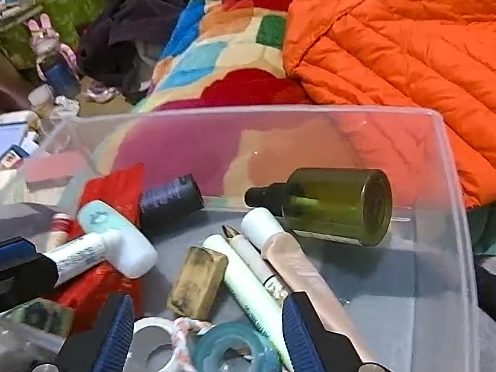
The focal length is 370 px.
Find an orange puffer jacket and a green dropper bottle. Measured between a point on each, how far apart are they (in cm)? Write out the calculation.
Orange puffer jacket: pixel (454, 52), depth ≈ 31.6 cm
Green dropper bottle: pixel (339, 202), depth ≈ 18.3 cm
Offset across the image ≈ 26.8 cm
Depth offset = 31.6 - 18.3 = 13.3 cm
Distance = √(offset across the image² + depth offset²) = √(26.8² + 13.3²) = 29.9 cm
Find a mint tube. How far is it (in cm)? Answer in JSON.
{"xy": [116, 239], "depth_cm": 20.3}
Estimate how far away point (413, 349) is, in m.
0.158
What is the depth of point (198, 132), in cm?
23.0
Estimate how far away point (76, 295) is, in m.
0.196
